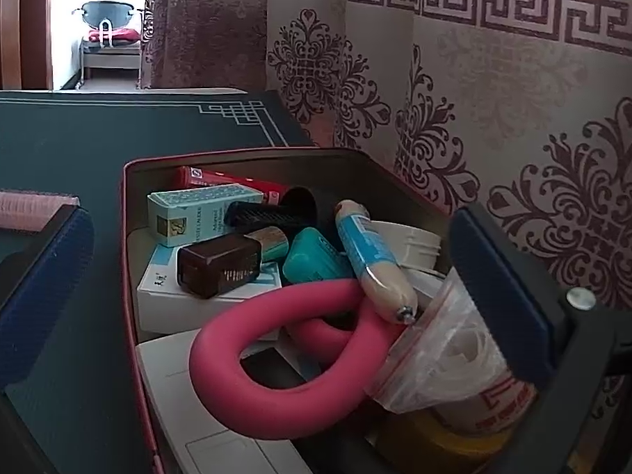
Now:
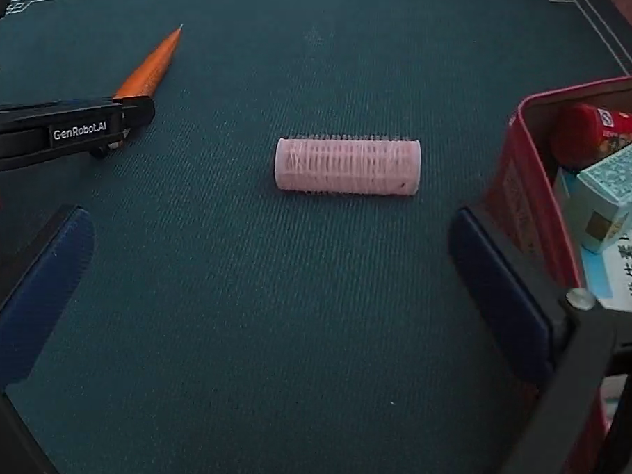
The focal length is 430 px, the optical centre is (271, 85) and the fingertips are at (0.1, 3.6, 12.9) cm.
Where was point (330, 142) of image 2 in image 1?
[21, 195]
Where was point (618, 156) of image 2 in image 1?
[191, 190]
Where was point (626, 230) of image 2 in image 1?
[195, 233]
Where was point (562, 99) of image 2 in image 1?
[171, 165]
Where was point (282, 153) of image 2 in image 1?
out of view
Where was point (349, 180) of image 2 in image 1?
[30, 218]
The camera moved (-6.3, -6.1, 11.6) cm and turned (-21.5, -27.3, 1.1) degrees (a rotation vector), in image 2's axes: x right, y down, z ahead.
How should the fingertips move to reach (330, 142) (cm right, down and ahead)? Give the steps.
In image 1: (21, 195)
Lens distortion: too large to triangulate
Depth ≈ 20.8 cm
Right of the camera = (x − centre x) × depth ÷ focal length = (330 − 271) × 20.8 ÷ 430 = 2.9 cm
Down from the camera = (y − centre y) × depth ÷ focal length = (142 − 85) × 20.8 ÷ 430 = 2.8 cm
Offset = (right, down, depth) − fingertips = (2.9, 2.8, 20.8) − (0.1, 3.6, 12.9) = (2.8, -0.8, 7.9) cm
Between the fingers? no
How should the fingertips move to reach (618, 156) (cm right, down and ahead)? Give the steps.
In image 1: (191, 190)
Lens distortion: too large to triangulate
Depth ≈ 12.6 cm
Right of the camera ≈ 13.6 cm
Down from the camera ≈ 2.8 cm
Offset = (right, down, depth) − fingertips = (13.6, 2.8, 12.6) − (0.1, 3.6, 12.9) = (13.5, -0.8, -0.3) cm
Between the fingers? no
